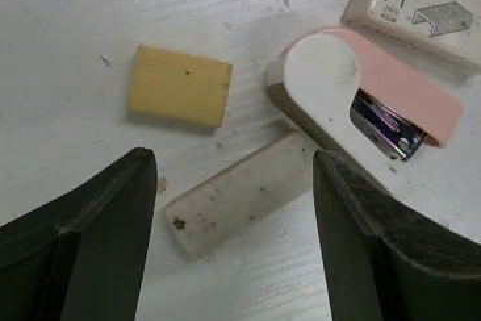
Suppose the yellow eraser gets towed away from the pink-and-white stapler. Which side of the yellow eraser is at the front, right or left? Left.
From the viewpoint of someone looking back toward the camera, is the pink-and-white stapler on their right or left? Left.
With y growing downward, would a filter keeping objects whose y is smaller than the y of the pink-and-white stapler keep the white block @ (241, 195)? No.
